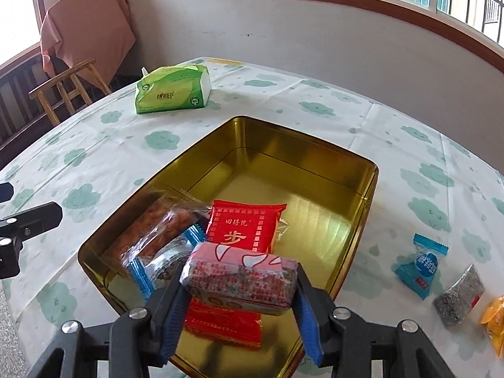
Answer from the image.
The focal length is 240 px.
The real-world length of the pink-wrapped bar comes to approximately 1.9 in.
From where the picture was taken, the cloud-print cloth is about 9.8 in away.
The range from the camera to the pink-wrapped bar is 3.9 in.
